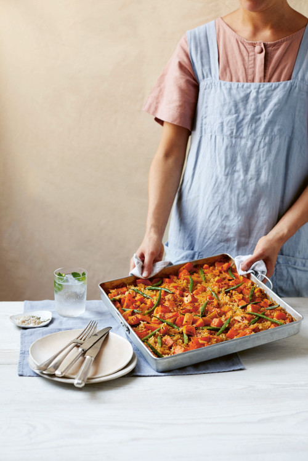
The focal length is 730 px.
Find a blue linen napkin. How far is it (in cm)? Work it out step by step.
Position in the image: (108, 321)
Edge pixels: (21, 329), (243, 369)
Apparent span = sqrt((243 - 21)^2 + (369 - 329)^2) = 226 px
Actual span: about 53.7 cm
Distance = focal length * actual span / apparent span = 730 * 53.7 / 226 = 173.5 cm
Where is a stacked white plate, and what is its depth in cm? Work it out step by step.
Position in the image: (101, 365)
Edge pixels: (29, 353), (136, 361)
Apparent span = sqrt((136 - 29)^2 + (361 - 353)^2) = 107 px
Actual span: about 23.7 cm
Distance = focal length * actual span / apparent span = 730 * 23.7 / 107 = 161.7 cm
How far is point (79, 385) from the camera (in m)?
1.487
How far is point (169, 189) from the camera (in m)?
2.294
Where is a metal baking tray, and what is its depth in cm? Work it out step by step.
Position in the image: (208, 349)
Edge pixels: (112, 314), (299, 330)
Apparent span = sqrt((299 - 112)^2 + (330 - 314)^2) = 188 px
Actual span: about 41.6 cm
Distance = focal length * actual span / apparent span = 730 * 41.6 / 188 = 161.5 cm
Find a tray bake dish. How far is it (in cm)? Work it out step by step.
Position in the image: (198, 311)
Edge pixels: (107, 306), (301, 317)
Apparent span = sqrt((301 - 107)^2 + (317 - 306)^2) = 194 px
Actual span: about 46.4 cm
Distance = focal length * actual span / apparent span = 730 * 46.4 / 194 = 174.6 cm
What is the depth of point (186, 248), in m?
2.355
